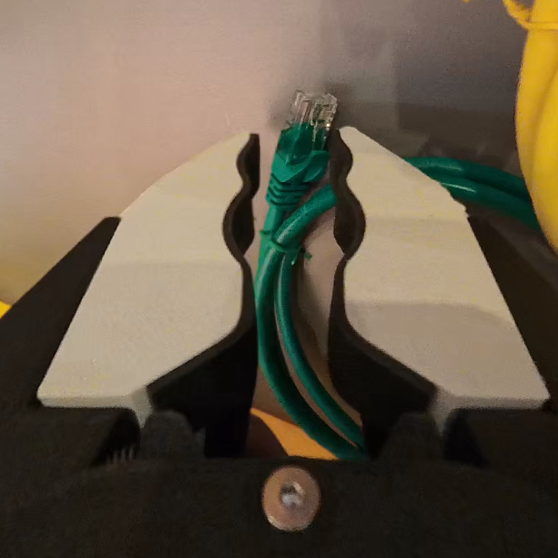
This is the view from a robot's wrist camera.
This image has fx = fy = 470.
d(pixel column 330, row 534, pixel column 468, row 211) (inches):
4.3
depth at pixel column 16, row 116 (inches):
6.9
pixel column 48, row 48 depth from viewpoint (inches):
6.0
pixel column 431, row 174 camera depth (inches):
5.0
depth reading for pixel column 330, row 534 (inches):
2.1
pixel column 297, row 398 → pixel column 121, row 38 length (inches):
5.7
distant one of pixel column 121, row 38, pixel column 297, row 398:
pixel column 297, row 398
